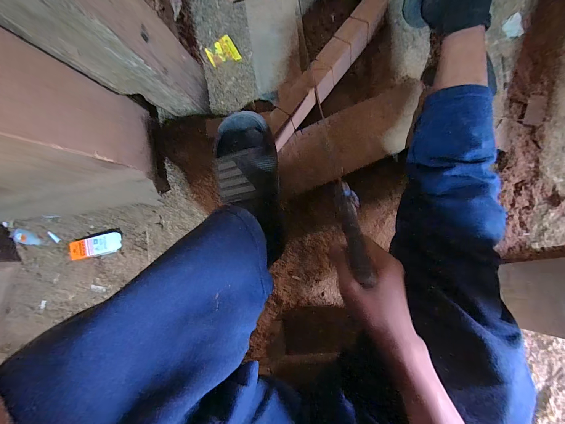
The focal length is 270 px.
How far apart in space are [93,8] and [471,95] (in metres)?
0.504

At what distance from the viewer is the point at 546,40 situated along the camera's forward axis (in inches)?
20.07

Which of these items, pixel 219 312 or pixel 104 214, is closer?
pixel 219 312

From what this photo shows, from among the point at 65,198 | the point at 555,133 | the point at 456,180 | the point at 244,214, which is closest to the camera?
the point at 244,214

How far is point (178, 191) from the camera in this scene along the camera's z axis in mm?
605

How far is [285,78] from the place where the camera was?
1.720ft

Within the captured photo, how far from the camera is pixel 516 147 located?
1.708 feet

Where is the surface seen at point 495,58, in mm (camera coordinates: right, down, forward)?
(419, -301, 534)

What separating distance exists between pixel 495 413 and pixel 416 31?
625 mm

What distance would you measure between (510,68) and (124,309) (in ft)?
2.421

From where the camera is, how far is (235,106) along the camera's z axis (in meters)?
0.573

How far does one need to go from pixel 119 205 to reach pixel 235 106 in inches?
13.26

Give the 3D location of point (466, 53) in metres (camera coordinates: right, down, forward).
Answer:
(0.287, -0.247, 0.425)

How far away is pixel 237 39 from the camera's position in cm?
56.5

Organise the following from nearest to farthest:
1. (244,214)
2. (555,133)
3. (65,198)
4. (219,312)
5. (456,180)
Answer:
(219,312)
(244,214)
(456,180)
(555,133)
(65,198)

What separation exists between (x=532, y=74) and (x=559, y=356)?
538mm

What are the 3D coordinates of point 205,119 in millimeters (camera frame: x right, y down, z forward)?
(-169, -202, 596)

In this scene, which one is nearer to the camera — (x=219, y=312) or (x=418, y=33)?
(x=219, y=312)

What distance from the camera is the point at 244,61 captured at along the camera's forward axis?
22.32 inches

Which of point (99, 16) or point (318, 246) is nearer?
point (99, 16)

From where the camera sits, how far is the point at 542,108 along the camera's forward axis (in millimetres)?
516

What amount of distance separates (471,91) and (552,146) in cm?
26.6

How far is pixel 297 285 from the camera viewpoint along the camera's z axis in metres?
0.573
